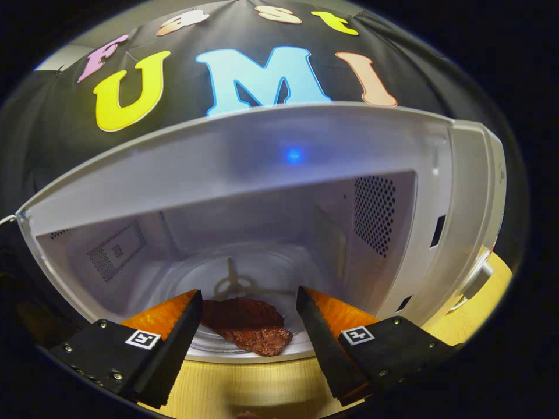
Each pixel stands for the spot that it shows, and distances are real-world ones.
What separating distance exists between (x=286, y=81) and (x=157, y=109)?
36.4cm

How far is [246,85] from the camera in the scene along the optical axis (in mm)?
401

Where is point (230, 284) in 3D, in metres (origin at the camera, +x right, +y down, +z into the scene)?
(-0.065, 0.120, 0.241)

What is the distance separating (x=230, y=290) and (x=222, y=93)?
1.681 feet

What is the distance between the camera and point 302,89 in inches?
16.78

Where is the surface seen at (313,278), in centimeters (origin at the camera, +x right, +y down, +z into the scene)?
(4.9, 10.6, 24.1)

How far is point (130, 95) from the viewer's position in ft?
1.093

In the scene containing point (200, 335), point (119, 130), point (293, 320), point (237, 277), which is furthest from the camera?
point (119, 130)

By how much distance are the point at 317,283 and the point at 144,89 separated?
68.5 cm

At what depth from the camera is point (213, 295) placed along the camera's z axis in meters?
0.218

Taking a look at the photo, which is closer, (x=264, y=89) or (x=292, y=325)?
(x=292, y=325)

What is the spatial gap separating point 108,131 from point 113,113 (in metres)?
0.071

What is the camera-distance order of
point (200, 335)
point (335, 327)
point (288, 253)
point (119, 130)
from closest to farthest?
point (335, 327) → point (200, 335) → point (288, 253) → point (119, 130)

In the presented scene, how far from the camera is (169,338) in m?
0.061

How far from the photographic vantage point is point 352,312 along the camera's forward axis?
3.74 inches

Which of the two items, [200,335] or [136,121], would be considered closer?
[200,335]

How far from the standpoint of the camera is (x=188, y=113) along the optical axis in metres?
0.399

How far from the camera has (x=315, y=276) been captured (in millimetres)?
244

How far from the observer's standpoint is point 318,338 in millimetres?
83

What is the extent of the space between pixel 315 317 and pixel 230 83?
56.5 centimetres

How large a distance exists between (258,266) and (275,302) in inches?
3.13

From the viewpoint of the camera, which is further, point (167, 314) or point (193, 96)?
point (193, 96)

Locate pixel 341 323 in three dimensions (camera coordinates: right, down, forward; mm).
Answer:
(38, 71, 85)
